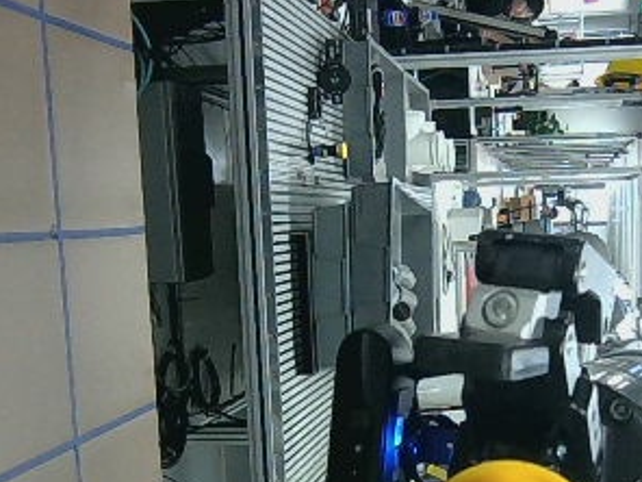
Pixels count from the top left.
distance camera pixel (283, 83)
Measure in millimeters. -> It's roughly 2125 millimeters from the lens.
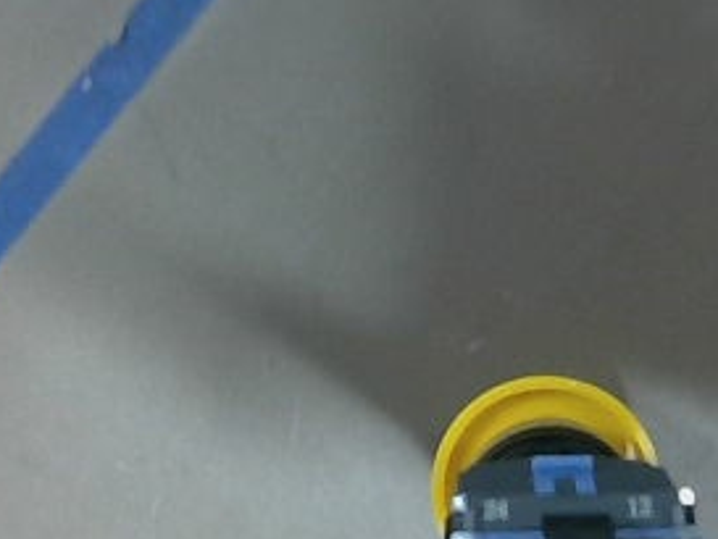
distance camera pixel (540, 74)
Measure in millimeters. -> It's roughly 219 millimeters from the lens.
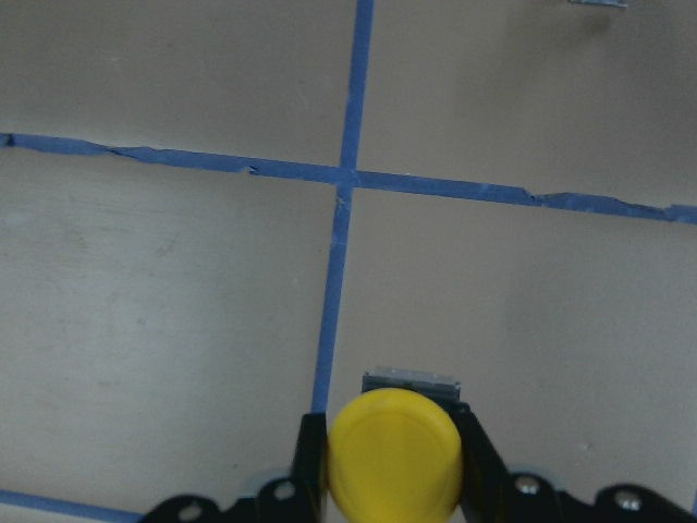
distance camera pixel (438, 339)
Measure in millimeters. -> It's roughly 308 millimeters from the lens.
